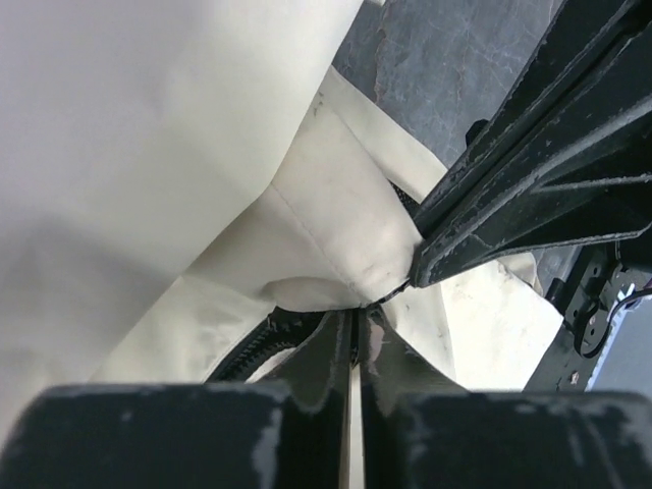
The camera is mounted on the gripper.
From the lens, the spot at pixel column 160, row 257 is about 11.6cm away.
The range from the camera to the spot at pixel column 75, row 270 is 11.3cm.
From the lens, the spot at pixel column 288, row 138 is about 10.3cm away.
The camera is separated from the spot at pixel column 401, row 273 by 11.2cm.
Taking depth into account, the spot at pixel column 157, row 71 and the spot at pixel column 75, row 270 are 5.3cm apart.
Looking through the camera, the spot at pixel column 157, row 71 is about 9.3cm away.
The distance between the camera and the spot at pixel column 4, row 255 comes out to 10.6cm.
